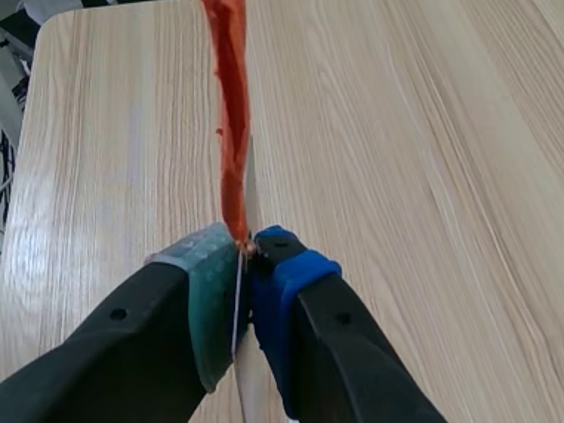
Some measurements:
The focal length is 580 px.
Which one is less deep in the scene, the point at <415, 290> or the point at <373, 138>? The point at <415, 290>
Along the viewing direction, how far away is the point at <453, 130> (millimetres)? 520 millimetres
Distance of the point at <209, 175> relative to the point at <373, 138> (millimetres)? 149 millimetres
Work out which of the point at <264, 45> and the point at <379, 238> is closer to the camera. The point at <379, 238>
What depth does the camera see the point at <255, 45> at (millimetres)? 600 millimetres
distance from camera to the point at <209, 175> (millimetres)? 497 millimetres
Length of the straight line joining the point at <415, 290> and the point at <264, 45> (millimetres)? 310 millimetres
how far apart the point at <379, 238> and the point at <453, 130>
Report lengths in millimetres. 140 millimetres
